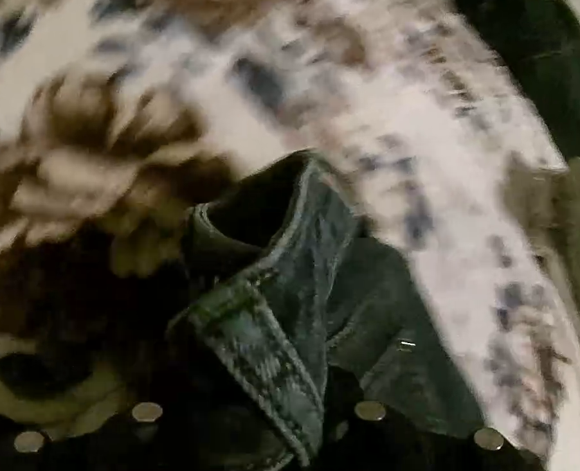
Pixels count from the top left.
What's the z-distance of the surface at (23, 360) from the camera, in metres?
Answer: 0.116 metres
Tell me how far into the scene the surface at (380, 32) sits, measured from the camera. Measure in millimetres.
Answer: 418 millimetres
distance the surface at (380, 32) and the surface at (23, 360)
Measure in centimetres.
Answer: 46.5 centimetres
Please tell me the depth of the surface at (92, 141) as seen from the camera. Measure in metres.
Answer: 0.163 metres
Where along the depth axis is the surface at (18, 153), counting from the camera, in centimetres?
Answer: 14.2 centimetres
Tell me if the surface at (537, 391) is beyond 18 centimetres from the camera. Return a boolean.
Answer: true
